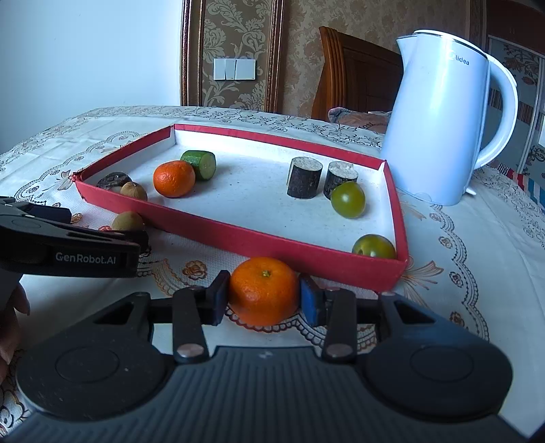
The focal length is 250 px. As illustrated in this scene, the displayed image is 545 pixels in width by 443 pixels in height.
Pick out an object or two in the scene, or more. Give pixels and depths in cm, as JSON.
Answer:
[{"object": "red tray", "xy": [238, 235], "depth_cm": 17.5}, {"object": "white electric kettle", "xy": [443, 126], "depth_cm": 25.2}]

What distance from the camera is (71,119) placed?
0.60 metres

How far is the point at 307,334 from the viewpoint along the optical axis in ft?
0.47

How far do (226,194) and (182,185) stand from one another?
1.87 inches

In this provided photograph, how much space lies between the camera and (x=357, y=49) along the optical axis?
1038 millimetres

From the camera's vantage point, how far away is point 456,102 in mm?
229

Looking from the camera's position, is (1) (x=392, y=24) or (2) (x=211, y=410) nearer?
(2) (x=211, y=410)

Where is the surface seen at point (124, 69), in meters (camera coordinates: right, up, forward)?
(-0.550, 0.575, 0.764)

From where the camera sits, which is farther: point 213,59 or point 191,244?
point 213,59

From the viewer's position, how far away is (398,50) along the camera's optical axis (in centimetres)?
121.7

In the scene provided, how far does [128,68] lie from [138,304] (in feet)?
3.42

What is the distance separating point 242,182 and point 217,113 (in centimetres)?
36.5

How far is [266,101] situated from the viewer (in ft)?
3.39

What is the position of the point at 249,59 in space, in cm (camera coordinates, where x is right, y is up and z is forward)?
(-6.2, 63.2, 89.1)

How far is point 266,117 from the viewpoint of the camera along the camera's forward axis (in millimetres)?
565

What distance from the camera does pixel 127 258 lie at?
5.27 inches

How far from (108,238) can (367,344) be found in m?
0.17

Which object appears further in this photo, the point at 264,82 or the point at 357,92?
the point at 357,92
